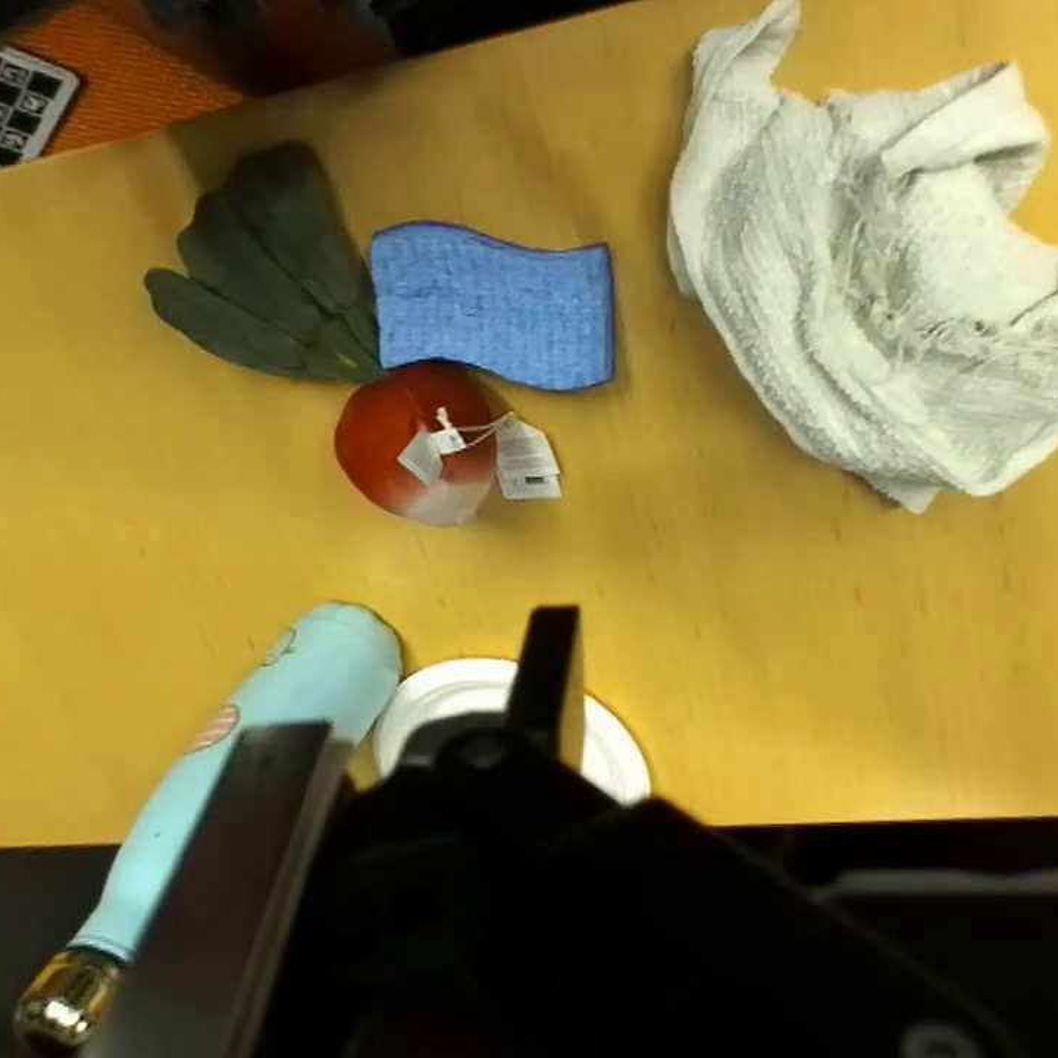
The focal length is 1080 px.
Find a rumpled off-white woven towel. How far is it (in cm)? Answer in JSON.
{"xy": [910, 296], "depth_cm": 41.1}
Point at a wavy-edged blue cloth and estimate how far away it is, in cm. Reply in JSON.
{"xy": [495, 306], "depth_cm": 50.1}
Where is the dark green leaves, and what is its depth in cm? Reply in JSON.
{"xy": [271, 274], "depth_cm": 51.4}
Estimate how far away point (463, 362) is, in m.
0.512
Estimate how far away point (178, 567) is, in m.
0.652
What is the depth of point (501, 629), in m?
0.625
